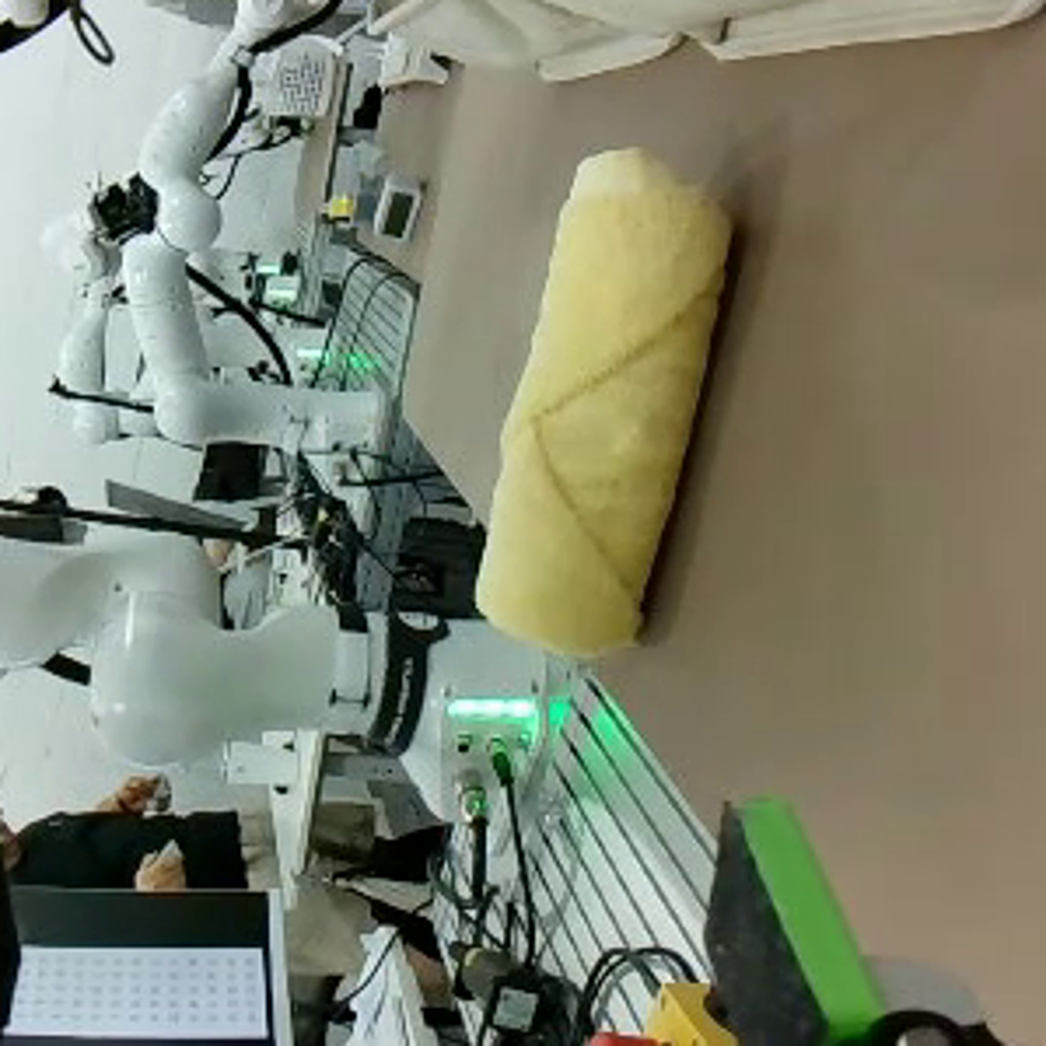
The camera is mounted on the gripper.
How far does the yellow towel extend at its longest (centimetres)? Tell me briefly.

Along its longest axis, the yellow towel measures 22.7 cm.

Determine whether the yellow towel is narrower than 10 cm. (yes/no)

Yes.

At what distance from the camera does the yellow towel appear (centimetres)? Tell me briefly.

Measured from the camera, the yellow towel is 54.5 cm away.

